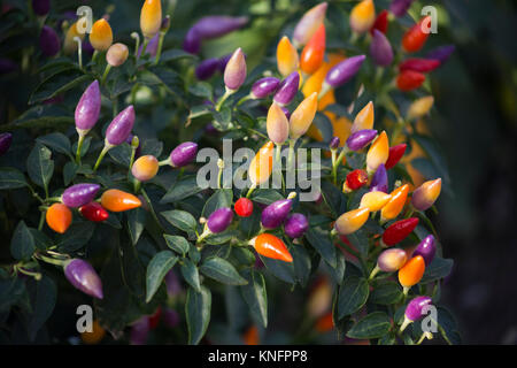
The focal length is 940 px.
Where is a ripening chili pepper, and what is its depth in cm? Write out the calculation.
Position in the image: (87, 108)
Opposite edges: (80, 135), (95, 79)
Size in the image = sqrt((95 - 80)**2 + (135 - 79)**2) = 58 px
Real size ~ 3.1 cm
Distance from the camera = focal length * real size / size in the image = 940 * 3.1 / 58 = 50.2 cm
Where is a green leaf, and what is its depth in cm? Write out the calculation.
Position in the image: (198, 313)
Opposite edges: (194, 344), (201, 286)
Size in the image = sqrt((201 - 194)**2 + (344 - 286)**2) = 58 px
Real size ~ 3.1 cm
Distance from the camera = focal length * real size / size in the image = 940 * 3.1 / 58 = 50.2 cm
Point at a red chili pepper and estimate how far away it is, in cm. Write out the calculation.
Position in the image: (419, 64)
Opposite edges: (399, 66), (439, 64)
Size in the image = sqrt((439 - 399)**2 + (66 - 64)**2) = 40 px
Real size ~ 2.7 cm
Distance from the camera = focal length * real size / size in the image = 940 * 2.7 / 40 = 63.5 cm
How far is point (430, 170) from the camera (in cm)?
62.9
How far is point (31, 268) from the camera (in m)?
0.50
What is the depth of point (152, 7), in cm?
54.2
